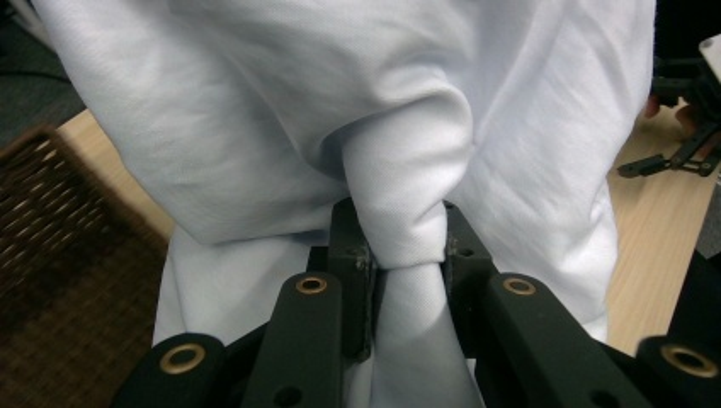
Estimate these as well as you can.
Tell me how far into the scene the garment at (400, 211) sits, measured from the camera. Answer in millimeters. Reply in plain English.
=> The garment at (400, 211) is at a depth of 78 millimeters.
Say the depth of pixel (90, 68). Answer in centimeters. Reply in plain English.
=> The camera sees pixel (90, 68) at a depth of 8.3 centimeters.
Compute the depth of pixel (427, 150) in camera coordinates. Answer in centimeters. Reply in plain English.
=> In this image, the depth of pixel (427, 150) is roughly 7.9 centimeters.
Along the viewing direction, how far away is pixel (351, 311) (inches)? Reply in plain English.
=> The depth of pixel (351, 311) is 3.0 inches.
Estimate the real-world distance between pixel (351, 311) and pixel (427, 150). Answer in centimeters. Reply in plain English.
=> From pixel (351, 311) to pixel (427, 150) it is 3.8 centimeters.
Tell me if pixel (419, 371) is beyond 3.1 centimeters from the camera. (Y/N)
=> Y
